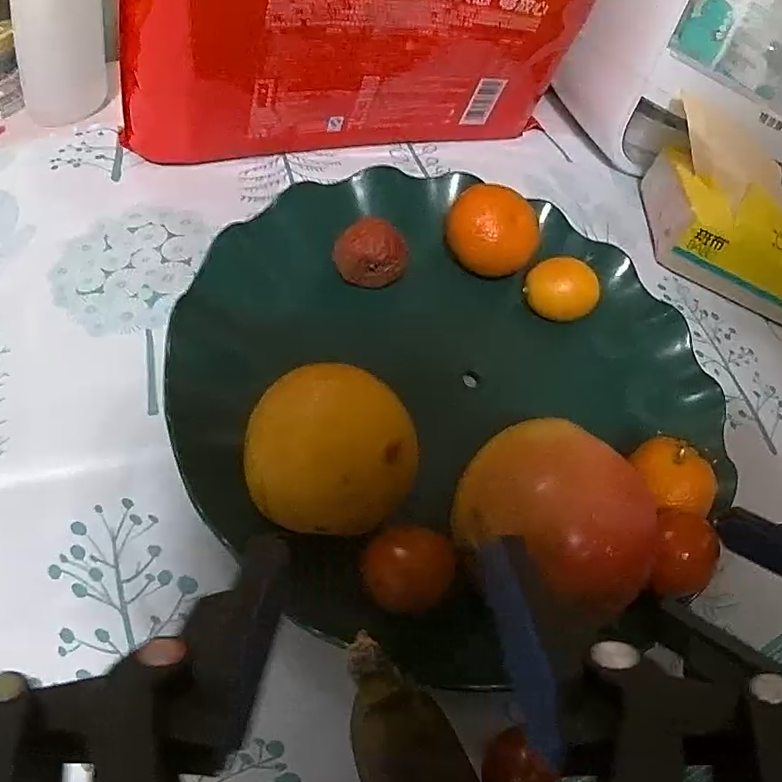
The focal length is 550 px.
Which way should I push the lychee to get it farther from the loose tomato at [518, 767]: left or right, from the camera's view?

left

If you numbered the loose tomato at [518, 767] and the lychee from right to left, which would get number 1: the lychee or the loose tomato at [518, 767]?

the loose tomato

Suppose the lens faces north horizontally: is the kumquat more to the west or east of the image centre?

east

